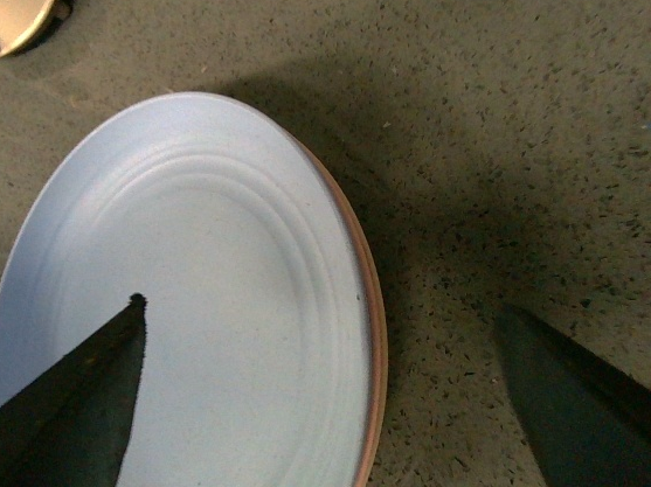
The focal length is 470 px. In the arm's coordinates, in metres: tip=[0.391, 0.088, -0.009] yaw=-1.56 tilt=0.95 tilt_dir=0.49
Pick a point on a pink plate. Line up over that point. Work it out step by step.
Pink plate: at (369, 312)
Spot straight below the gripper: (426, 330)
Error right in the image ≈ -0.008 m
Error up in the image ≈ 0.005 m
Image right, in the arm's axes = (cos(yaw), sin(yaw)) = (cos(-1.56), sin(-1.56)) = (0.011, -1.000)
Image up, in the arm's axes = (-sin(yaw), cos(yaw)) = (1.000, 0.011)
Move = error right * image right + error up * image up = -0.008 * (0.011, -1.000) + 0.005 * (1.000, 0.011) = (0.005, 0.008) m
Goal = tip + move = (0.391, 0.088) + (0.005, 0.008) = (0.396, 0.096) m
Length of the move = sqrt(0.005^2 + 0.008^2) = 0.009 m
Lined up before moving (within 0.02 m)? 0.009 < 0.02, so yes
